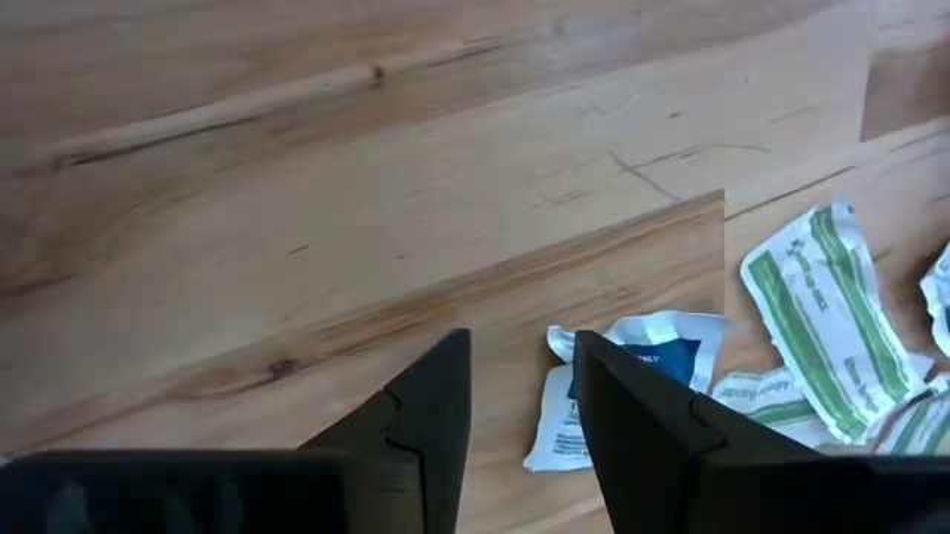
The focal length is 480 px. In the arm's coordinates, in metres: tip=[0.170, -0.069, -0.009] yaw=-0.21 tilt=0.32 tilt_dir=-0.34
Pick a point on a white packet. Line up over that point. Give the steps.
White packet: at (809, 279)
Where the gripper would land: (522, 354)
Error right in the image: about 0.077 m
Error up in the image: about 0.010 m
Image right, in the arm's axes = (cos(yaw), sin(yaw)) = (cos(-0.21), sin(-0.21)) = (0.978, -0.208)
Image up, in the arm's axes = (-sin(yaw), cos(yaw)) = (0.208, 0.978)
Move = error right * image right + error up * image up = 0.077 * (0.978, -0.208) + 0.010 * (0.208, 0.978) = (0.077, -0.006) m
New position = tip + move = (0.170, -0.069) + (0.077, -0.006) = (0.247, -0.075) m
Length of the move = sqrt(0.077^2 + (-0.006)^2) = 0.077 m
Lined up to begin with (within 0.02 m)? 0.077 >= 0.02, so no
